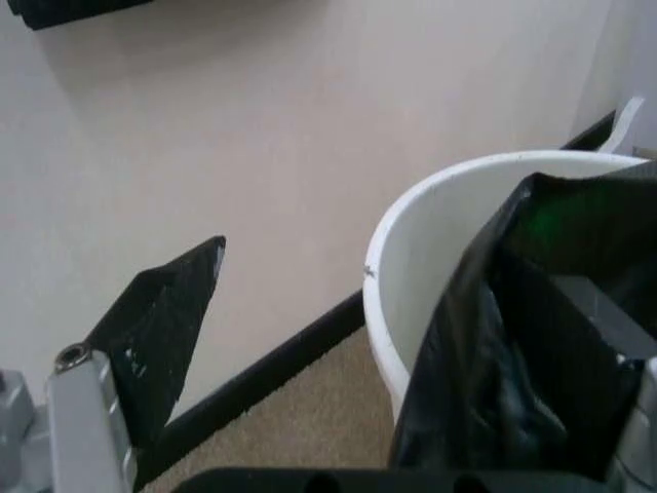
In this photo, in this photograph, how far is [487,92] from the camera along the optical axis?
22.56 inches

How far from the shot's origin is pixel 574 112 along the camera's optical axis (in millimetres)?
747

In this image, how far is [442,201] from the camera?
0.300 meters

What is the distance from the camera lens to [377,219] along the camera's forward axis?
1.754 feet

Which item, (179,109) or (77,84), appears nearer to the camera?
(77,84)

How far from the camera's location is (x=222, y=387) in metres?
0.477

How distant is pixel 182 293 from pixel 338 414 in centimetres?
42.7

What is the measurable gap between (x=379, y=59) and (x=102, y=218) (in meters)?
0.359

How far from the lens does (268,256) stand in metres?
0.450

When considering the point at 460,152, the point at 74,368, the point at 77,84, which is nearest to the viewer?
the point at 74,368

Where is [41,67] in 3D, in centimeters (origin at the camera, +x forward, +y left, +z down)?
(27.3, 24.0, -11.4)

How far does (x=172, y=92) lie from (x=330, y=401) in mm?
369

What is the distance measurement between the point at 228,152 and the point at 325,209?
153 millimetres

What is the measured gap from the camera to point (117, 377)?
7.1 cm

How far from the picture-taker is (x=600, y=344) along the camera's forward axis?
76 millimetres

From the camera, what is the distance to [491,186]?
11.93 inches

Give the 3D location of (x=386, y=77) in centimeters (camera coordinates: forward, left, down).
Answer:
(45.8, -8.1, -17.8)

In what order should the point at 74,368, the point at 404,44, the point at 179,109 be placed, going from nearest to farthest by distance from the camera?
1. the point at 74,368
2. the point at 179,109
3. the point at 404,44

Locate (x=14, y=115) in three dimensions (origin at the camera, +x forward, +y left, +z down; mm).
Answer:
(273, 262, -84)

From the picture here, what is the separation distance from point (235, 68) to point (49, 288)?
25.0cm

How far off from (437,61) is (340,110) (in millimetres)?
176

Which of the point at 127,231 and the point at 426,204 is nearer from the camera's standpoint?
the point at 426,204

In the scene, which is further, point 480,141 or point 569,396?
point 480,141
